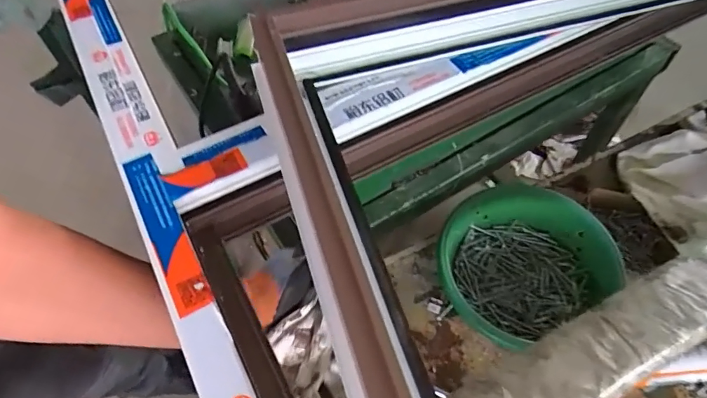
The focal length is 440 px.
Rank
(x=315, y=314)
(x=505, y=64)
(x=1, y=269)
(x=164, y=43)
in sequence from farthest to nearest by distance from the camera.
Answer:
(x=164, y=43), (x=505, y=64), (x=315, y=314), (x=1, y=269)

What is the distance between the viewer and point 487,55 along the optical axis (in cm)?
43.9

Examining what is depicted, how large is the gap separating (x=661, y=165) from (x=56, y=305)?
2.597 ft

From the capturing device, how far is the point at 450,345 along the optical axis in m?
0.590

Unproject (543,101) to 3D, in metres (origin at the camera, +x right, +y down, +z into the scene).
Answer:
(0.284, -0.145, 0.659)

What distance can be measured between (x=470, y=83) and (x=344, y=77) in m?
0.131

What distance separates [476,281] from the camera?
0.607 meters

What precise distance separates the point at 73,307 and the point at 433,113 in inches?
14.14

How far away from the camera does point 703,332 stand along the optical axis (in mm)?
358

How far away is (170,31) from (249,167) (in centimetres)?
50.0

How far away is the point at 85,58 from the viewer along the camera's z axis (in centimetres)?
44.6

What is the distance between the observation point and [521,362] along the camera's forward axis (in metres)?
0.345

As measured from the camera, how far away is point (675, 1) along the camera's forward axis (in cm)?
49.2

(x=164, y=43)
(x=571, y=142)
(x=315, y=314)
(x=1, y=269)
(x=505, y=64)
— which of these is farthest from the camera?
(x=571, y=142)

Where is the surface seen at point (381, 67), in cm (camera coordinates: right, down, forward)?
(2.7, -12.7, 42.7)

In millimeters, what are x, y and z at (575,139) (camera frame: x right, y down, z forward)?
(760, -205, 1516)

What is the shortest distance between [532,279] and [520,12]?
34.5 cm

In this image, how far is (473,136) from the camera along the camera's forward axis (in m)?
0.620

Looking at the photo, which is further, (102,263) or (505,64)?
(505,64)

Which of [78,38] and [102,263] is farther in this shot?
[78,38]

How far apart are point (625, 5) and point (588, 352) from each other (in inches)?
14.99

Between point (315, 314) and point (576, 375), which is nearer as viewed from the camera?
point (576, 375)

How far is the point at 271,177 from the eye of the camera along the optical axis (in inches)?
15.49
